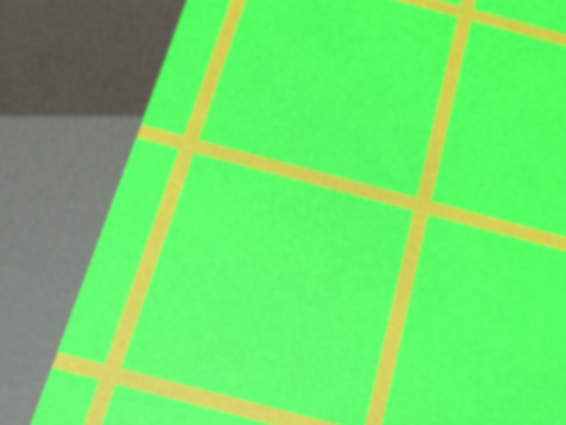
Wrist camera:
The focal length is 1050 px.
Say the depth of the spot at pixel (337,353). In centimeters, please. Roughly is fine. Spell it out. twenty-three centimetres
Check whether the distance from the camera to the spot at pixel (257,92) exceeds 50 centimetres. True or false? false
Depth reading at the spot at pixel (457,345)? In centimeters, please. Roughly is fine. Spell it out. twenty-four centimetres
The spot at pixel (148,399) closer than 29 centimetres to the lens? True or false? true
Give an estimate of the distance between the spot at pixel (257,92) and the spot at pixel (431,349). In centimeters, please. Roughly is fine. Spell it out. eight centimetres
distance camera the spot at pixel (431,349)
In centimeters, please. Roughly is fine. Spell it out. twenty-four centimetres
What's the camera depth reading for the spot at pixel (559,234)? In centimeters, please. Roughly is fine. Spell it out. twenty-five centimetres
